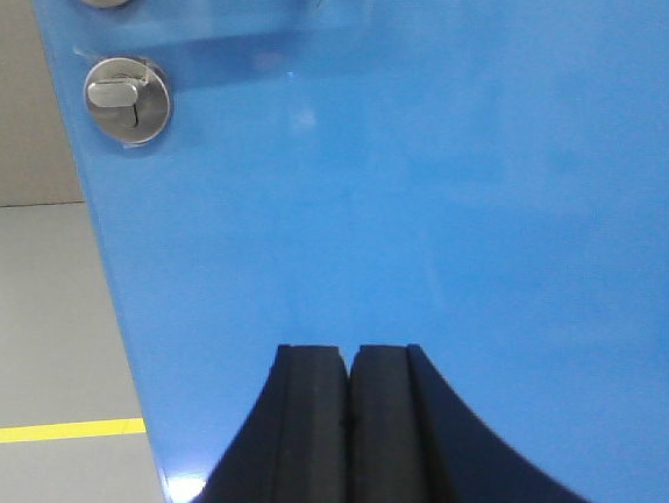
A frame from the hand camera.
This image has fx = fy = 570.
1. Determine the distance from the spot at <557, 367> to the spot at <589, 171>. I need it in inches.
approx. 6.5 in
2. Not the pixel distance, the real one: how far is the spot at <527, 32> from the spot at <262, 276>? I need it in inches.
approx. 9.2 in
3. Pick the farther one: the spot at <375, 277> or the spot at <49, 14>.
the spot at <375, 277>
